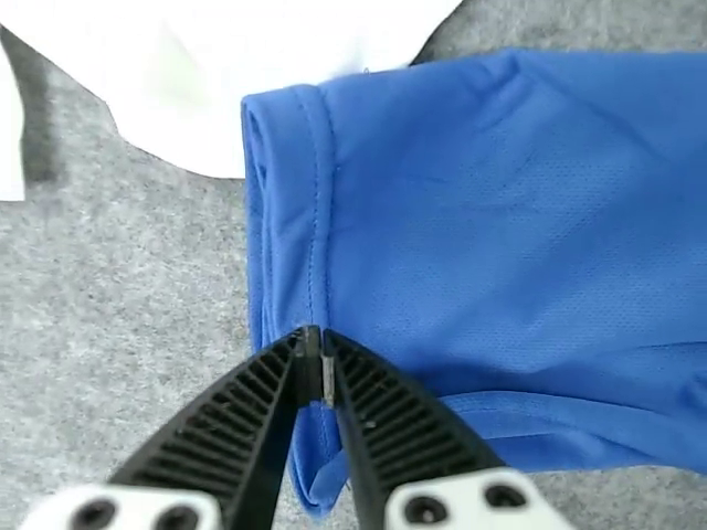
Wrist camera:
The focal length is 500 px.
For this image, determine the depth of the hem near [320, 188].
Answer: 14.1 centimetres
How far from the camera would you say the spot at pixel [600, 32] is?
Answer: 14.6 centimetres
Answer this for the image: the spot at pixel [144, 63] closer to the camera than the spot at pixel [31, 480]?
Answer: Yes
For this image, determine the depth of the spot at pixel [243, 470].
Answer: 8.3 centimetres
Relative to the camera, is the spot at pixel [215, 91] farther off than the spot at pixel [535, 507]?
Answer: Yes
the depth at the spot at pixel [439, 72]?
Answer: 14.2 centimetres
